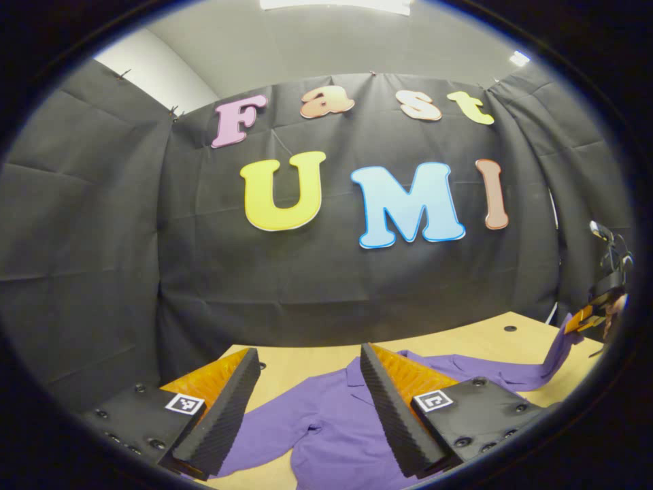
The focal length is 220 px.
<question>Let me know whether the spot at pixel 382,331 is farther from the camera than 90 centimeters.</question>
<answer>nope</answer>
<question>How far from the camera would you say the spot at pixel 460,147 is?</question>
<answer>70.8 centimeters</answer>
<question>depth from camera for the spot at pixel 392,240</question>
<answer>71.5 centimeters</answer>
<question>Depth to the spot at pixel 225,312, please.</question>
<answer>78.3 centimeters</answer>
<question>camera to the spot at pixel 199,271 distance pls</question>
<answer>81.1 centimeters</answer>
